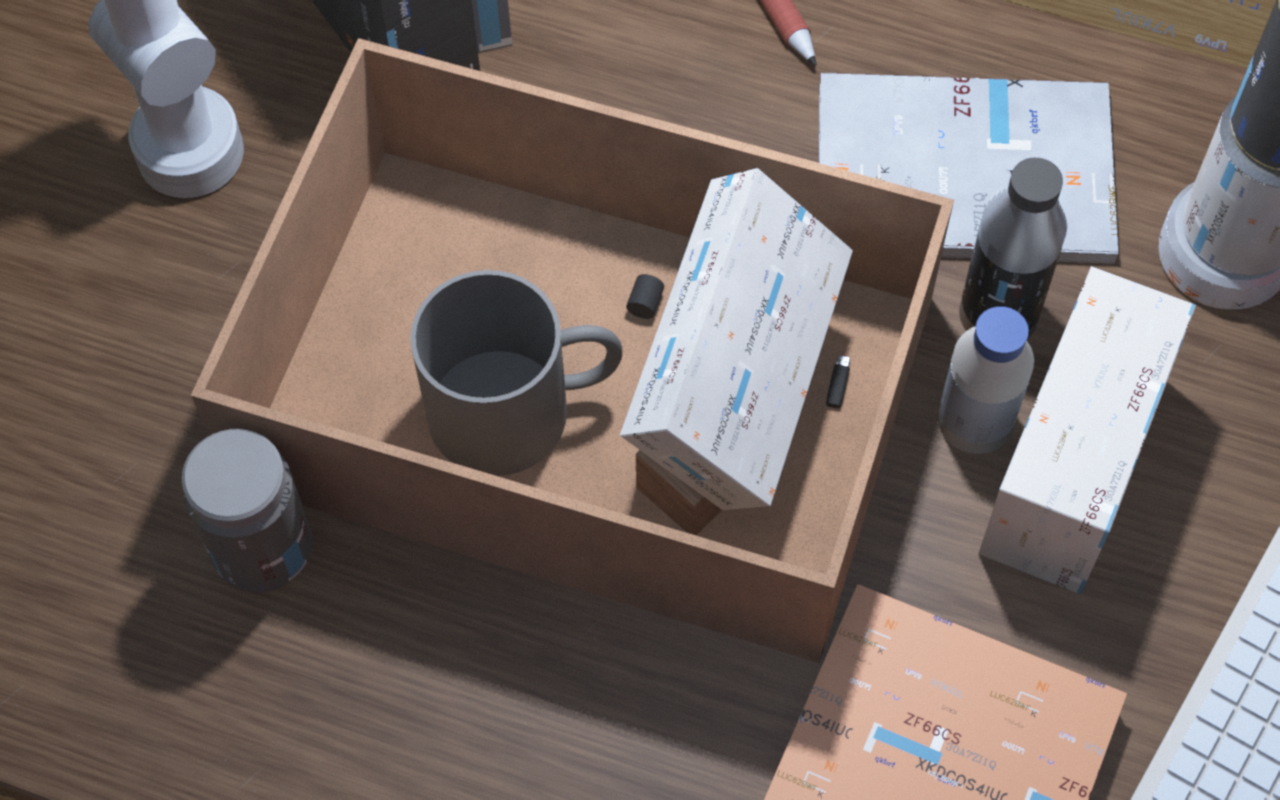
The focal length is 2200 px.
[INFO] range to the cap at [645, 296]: 1.39 m
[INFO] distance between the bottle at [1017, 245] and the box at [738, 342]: 0.18 m
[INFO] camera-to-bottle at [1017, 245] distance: 1.29 m
